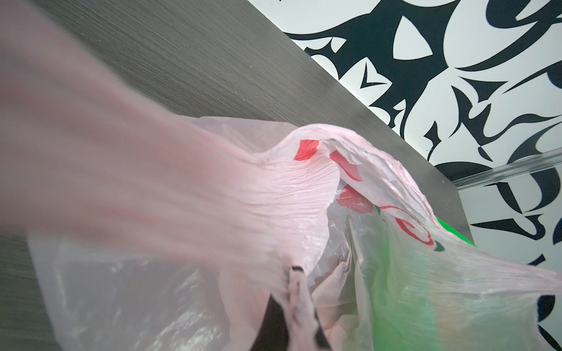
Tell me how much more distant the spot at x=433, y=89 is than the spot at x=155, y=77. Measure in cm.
29.4
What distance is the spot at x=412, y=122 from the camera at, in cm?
61.2
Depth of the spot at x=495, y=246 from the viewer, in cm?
63.4
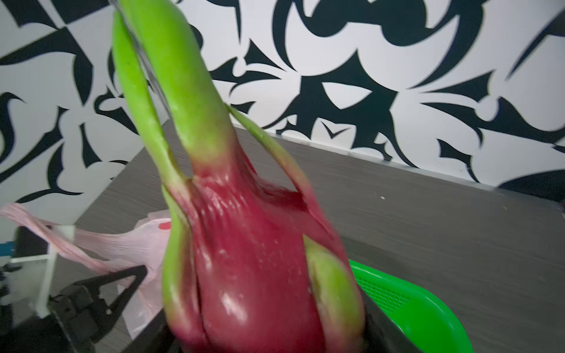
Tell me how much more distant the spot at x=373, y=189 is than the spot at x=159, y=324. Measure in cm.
44.6
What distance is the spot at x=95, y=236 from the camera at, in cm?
28.4
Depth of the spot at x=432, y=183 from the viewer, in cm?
51.3
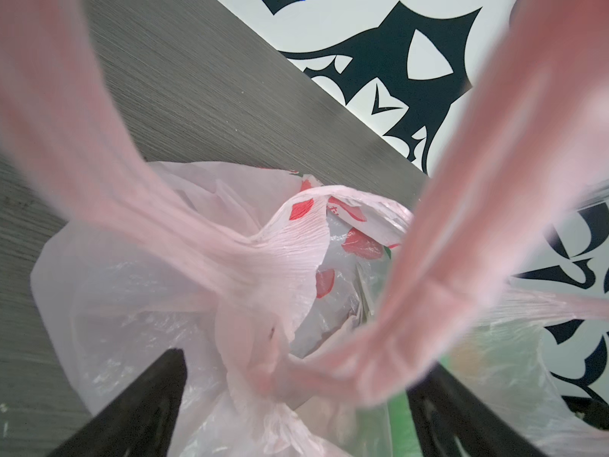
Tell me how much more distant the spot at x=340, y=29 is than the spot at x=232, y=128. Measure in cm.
13.9
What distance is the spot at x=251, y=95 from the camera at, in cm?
38.2
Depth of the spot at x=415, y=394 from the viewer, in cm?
9.1
